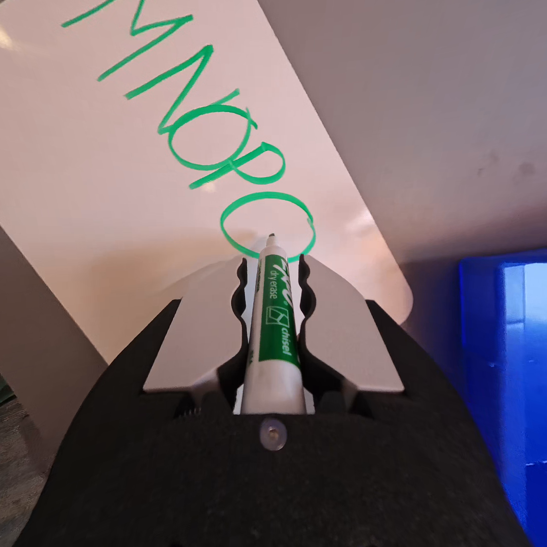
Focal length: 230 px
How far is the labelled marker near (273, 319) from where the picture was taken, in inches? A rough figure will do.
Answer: Roughly 3 inches from the viewpoint.
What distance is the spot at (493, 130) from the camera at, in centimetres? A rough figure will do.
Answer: Somewhere near 17 centimetres.
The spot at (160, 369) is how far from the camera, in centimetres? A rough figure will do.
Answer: That's 7 centimetres.
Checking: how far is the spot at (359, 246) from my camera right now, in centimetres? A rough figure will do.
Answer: The camera is 17 centimetres from the spot at (359, 246).
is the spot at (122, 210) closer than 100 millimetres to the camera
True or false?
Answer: false
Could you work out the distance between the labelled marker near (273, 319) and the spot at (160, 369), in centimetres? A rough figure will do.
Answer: It comes to 4 centimetres.
